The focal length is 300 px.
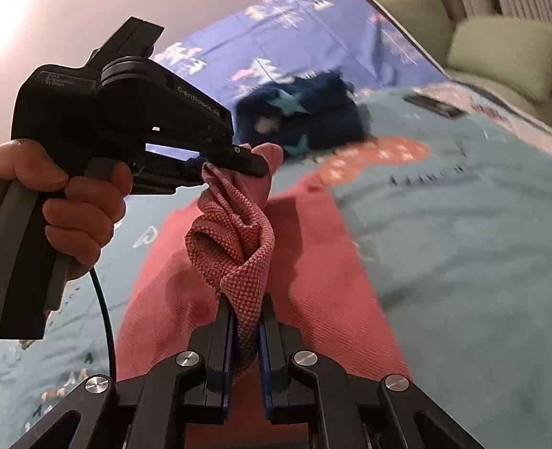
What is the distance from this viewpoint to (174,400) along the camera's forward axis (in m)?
0.059

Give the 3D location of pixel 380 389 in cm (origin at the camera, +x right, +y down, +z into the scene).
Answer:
(2.9, 4.4, 6.7)

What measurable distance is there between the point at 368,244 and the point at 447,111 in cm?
45.5

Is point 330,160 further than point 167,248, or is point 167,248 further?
point 330,160

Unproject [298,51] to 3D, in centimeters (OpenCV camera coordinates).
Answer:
(9.5, -62.3, 93.9)

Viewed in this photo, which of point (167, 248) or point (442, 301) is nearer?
point (442, 301)

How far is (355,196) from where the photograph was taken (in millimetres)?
288

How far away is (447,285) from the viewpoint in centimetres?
17.4

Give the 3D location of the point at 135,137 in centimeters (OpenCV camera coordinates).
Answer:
(-7.0, -4.5, 13.3)

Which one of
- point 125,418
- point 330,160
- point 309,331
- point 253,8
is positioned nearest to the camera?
point 125,418

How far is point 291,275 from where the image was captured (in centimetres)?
20.2

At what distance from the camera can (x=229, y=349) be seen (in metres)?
0.086

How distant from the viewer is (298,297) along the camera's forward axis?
0.181 m

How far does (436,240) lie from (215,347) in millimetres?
191

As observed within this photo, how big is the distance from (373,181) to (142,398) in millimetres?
290

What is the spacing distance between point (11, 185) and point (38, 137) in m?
0.027

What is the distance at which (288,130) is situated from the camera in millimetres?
414

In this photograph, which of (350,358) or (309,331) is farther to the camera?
(309,331)

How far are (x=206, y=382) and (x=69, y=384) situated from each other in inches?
10.06

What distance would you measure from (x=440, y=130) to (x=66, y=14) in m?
1.727

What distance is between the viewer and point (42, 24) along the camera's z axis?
936 mm

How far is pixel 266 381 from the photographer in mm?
75

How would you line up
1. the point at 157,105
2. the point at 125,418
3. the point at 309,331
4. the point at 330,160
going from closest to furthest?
1. the point at 125,418
2. the point at 157,105
3. the point at 309,331
4. the point at 330,160
